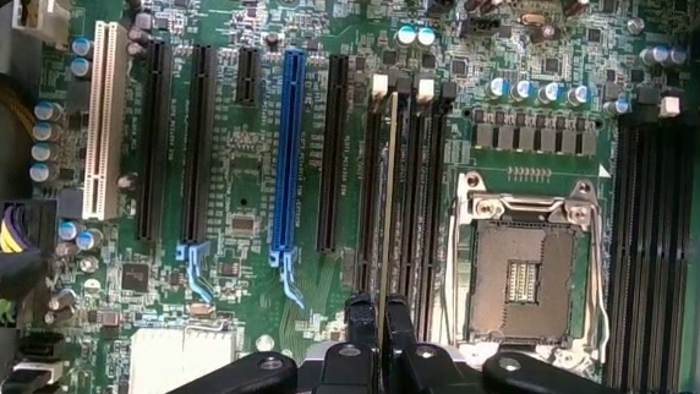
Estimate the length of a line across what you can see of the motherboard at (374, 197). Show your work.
Actual size ≈ 27.5 cm
Endpoints: (36, 192), (617, 201)
Size in the image = √((617 − 36)² + (201 − 192)²) = 581 px
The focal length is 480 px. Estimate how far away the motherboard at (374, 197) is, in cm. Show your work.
Depth = focal length × actual size / size in the image = 480 × 27.5 / 581 = 22.7 cm
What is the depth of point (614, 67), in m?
0.235
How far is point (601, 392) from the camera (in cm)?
9.1
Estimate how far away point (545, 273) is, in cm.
23.1
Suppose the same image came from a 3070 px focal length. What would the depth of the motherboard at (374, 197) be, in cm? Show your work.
Depth = focal length × actual size / size in the image = 3070 × 27.5 / 581 = 145.3 cm
